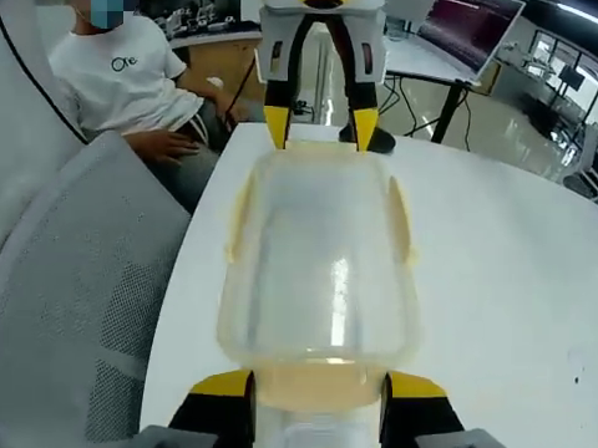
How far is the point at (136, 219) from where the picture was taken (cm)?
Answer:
Somewhere near 26.8 cm.
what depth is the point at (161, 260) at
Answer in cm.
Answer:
Its depth is about 29.5 cm.
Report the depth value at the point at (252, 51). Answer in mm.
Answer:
Somewhere near 1452 mm.
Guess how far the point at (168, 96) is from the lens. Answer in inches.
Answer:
I'd say 27.2 in.
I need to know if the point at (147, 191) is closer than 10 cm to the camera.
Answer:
no
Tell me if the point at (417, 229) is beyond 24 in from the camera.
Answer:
no
